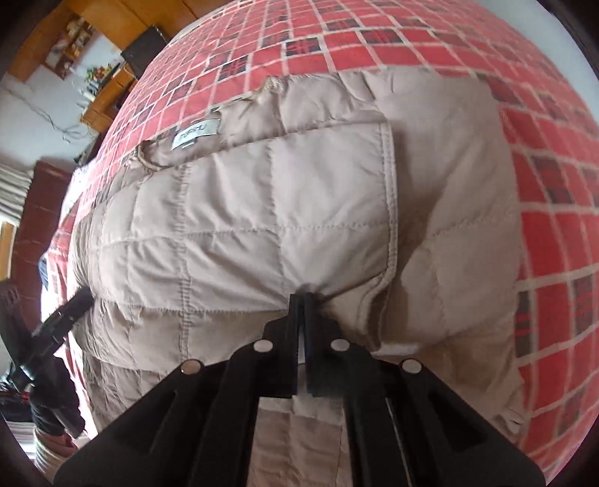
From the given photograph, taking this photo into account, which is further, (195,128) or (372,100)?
(195,128)

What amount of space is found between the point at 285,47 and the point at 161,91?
24.3 centimetres

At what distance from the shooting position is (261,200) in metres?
0.119

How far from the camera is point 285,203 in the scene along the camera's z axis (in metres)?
0.115

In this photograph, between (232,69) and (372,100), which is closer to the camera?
(372,100)

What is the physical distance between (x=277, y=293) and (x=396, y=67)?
0.216m

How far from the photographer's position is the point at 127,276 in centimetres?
13.2

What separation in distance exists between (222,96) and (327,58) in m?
0.122

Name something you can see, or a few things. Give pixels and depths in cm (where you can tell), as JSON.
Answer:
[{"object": "jacket", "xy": [261, 209], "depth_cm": 11.8}, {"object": "bed", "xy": [411, 33]}]

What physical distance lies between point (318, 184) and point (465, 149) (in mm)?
92

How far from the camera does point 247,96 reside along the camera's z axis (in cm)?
19.4

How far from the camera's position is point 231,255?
4.74 inches

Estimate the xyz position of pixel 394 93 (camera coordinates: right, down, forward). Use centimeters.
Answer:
(6.7, -11.0, 13.0)

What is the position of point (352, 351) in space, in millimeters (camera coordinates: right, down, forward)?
(18, 37, 75)

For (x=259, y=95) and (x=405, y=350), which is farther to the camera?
(x=259, y=95)

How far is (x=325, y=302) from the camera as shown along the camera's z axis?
0.358 feet

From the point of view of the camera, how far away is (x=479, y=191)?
9.5cm

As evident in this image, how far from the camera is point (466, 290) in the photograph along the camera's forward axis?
88mm
